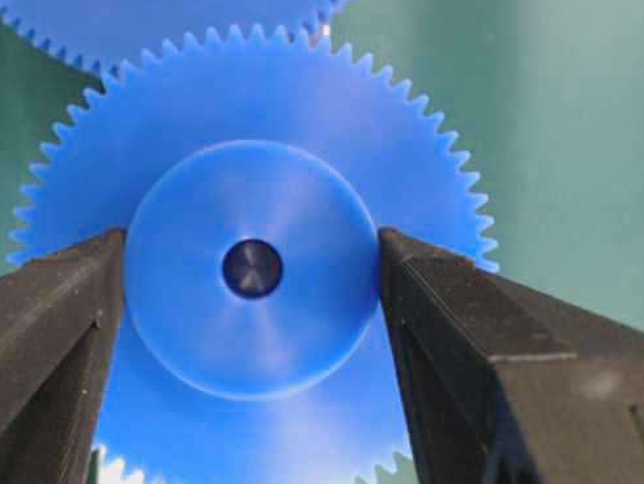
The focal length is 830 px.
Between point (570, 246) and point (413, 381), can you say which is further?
point (570, 246)

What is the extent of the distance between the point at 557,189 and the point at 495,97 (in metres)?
0.033

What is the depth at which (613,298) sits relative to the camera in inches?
10.01

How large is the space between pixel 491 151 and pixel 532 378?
0.552 ft

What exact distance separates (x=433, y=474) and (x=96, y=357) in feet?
0.192

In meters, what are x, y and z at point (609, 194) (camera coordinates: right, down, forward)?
(0.086, -0.014, 0.253)

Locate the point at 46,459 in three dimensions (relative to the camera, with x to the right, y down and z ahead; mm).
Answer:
(-42, 33, 125)

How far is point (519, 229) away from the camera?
0.832 ft

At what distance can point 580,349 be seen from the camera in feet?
0.324

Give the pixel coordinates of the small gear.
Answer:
[260,173]

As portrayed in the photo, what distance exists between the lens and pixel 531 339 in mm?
103

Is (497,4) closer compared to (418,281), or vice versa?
(418,281)

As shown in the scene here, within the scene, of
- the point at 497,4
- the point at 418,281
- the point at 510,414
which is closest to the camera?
the point at 510,414

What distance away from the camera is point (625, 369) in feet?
0.306

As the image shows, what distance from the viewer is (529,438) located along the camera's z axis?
0.086 meters

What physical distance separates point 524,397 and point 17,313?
0.067 meters

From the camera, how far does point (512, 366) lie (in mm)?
96

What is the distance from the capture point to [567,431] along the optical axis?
0.088 m
